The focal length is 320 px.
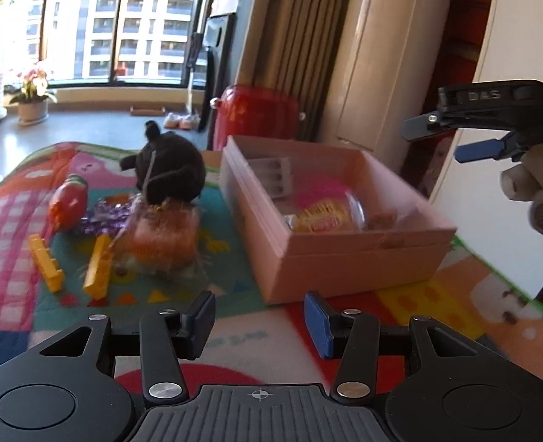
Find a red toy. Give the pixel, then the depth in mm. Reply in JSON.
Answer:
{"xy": [69, 202], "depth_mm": 234}

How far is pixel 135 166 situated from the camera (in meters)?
0.284

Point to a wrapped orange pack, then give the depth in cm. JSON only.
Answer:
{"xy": [162, 240], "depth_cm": 23.0}

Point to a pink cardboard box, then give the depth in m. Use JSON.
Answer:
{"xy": [365, 263], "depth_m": 0.248}

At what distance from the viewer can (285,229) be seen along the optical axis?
215mm

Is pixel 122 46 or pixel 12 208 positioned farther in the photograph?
pixel 122 46

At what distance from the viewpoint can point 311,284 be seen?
0.240 meters

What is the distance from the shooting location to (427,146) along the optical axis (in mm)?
1085

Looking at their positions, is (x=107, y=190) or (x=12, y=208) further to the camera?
(x=107, y=190)

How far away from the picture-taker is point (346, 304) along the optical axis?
25.9 cm

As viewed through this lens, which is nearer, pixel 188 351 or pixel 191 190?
pixel 188 351

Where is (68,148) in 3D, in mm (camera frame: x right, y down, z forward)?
(-295, -106, 389)

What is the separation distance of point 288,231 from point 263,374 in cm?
9.6

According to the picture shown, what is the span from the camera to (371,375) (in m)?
0.065

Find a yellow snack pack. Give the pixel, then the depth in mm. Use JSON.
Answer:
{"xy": [320, 219], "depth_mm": 289}

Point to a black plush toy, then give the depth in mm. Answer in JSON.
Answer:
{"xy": [169, 165], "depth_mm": 269}

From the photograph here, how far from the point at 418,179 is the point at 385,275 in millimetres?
1022

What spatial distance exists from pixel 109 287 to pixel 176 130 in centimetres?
207.0

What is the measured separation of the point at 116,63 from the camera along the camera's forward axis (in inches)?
87.15

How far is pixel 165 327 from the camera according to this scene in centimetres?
8.8

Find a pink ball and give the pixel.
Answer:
[320,195]

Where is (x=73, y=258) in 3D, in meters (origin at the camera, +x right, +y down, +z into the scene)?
(-0.164, 0.031, 0.228)

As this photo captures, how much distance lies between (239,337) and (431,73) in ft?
3.483
